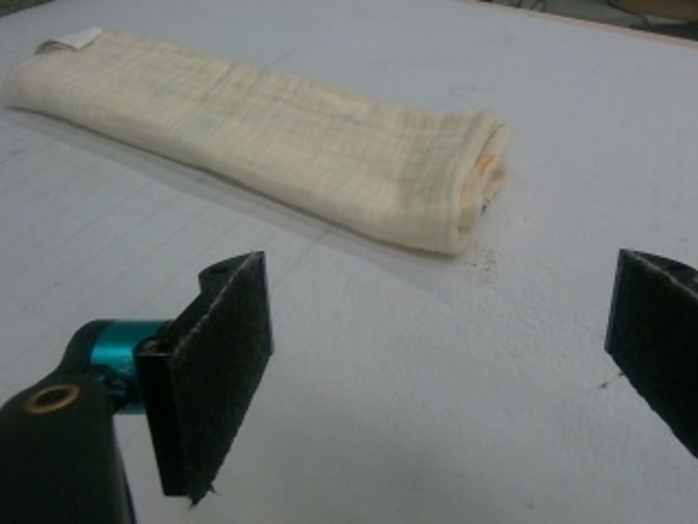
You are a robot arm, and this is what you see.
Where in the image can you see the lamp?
not visible

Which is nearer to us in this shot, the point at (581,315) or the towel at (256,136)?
the point at (581,315)

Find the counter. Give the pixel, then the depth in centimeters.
(583,164), 24 cm

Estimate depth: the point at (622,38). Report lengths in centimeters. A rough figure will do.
approx. 36 cm

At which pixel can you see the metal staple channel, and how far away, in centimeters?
not visible

